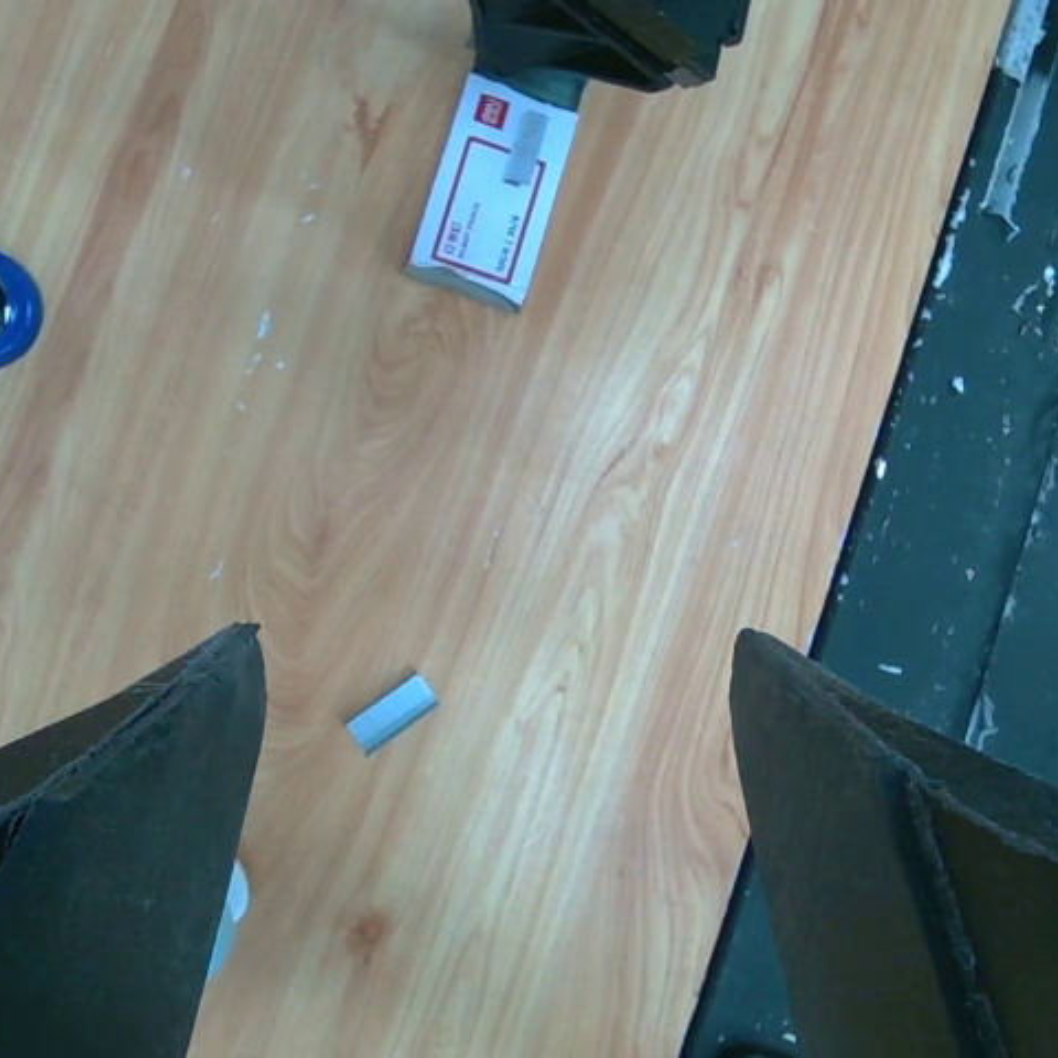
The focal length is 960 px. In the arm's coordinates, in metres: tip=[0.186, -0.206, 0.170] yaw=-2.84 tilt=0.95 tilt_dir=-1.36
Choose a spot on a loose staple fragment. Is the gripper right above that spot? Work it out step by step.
Loose staple fragment: at (391, 710)
Going straight down, the gripper lands at: (433, 619)
Error right in the picture ≈ -0.013 m
Error up in the picture ≈ -0.029 m
Picture right, in the arm's axes = (cos(yaw), sin(yaw)) = (cos(-2.84), sin(-2.84)) = (-0.955, -0.297)
Picture up, in the arm's axes = (-sin(yaw), cos(yaw)) = (0.297, -0.955)
Move = error right * picture right + error up * picture up = -0.013 * (-0.955, -0.297) + (-0.029) * (0.297, -0.955) = (0.004, 0.032) m
Goal = tip + move = (0.186, -0.206) + (0.004, 0.032) = (0.190, -0.174) m
Distance to move = sqrt(0.004^2 + 0.032^2) = 0.032 m
Lined up (within 0.02 m)? 0.032 >= 0.02, so no
